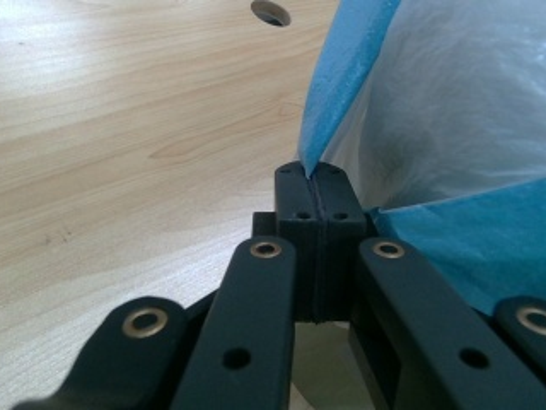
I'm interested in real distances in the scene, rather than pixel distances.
- range point (280, 81) to point (238, 298): 32.6 cm.
- point (299, 96) camera distance: 35.7 cm.
- nearest to cam (point (188, 120)|point (323, 296)): Point (323, 296).
- camera distance point (371, 234) minus point (238, 298): 3.3 cm.
- point (297, 192) camera distance: 10.0 cm.
